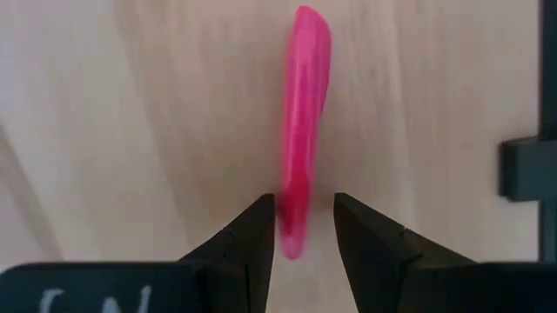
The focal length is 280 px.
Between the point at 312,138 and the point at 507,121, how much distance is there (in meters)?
0.089

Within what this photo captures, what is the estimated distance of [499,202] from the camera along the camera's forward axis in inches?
5.07

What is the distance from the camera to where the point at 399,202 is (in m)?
0.122

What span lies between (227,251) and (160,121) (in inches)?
2.39

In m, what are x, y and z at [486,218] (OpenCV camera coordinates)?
(0.096, 0.028, 0.130)

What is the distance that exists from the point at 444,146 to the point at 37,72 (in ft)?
0.505

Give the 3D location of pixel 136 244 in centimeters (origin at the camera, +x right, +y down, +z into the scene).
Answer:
(-5.7, 3.4, 11.1)

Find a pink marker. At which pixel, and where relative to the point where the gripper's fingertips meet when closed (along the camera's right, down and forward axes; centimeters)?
(303, 130), offset (-0.2, -2.9, -1.1)

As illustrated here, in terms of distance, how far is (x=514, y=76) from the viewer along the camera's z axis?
0.116 metres

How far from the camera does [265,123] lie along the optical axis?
0.106 m

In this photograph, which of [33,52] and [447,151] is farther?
[447,151]

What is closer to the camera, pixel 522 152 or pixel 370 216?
pixel 370 216

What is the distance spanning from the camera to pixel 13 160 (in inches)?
3.85

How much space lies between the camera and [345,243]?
9.2 centimetres

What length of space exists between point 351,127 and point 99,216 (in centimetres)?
10.3

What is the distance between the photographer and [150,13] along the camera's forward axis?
9.3 cm

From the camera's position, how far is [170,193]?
0.353 ft
